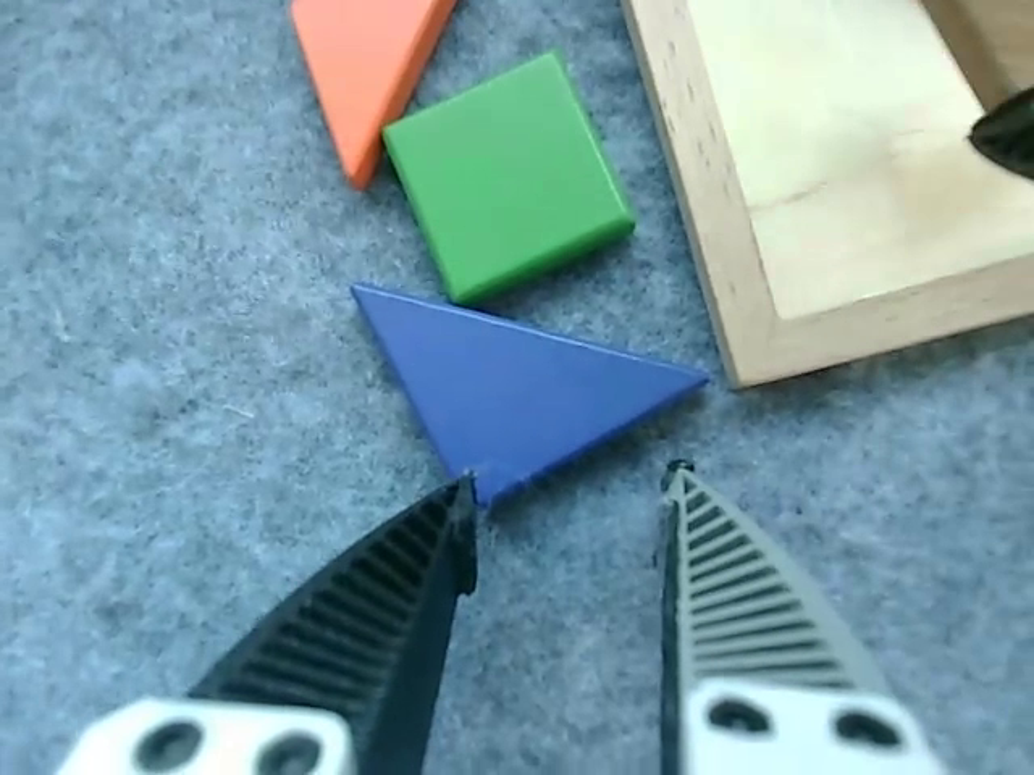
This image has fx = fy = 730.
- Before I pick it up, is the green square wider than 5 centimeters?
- No.
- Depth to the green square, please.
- That's 12.6 centimeters.
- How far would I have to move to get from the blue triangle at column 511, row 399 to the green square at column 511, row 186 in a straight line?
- My estimate is 3.7 centimeters.
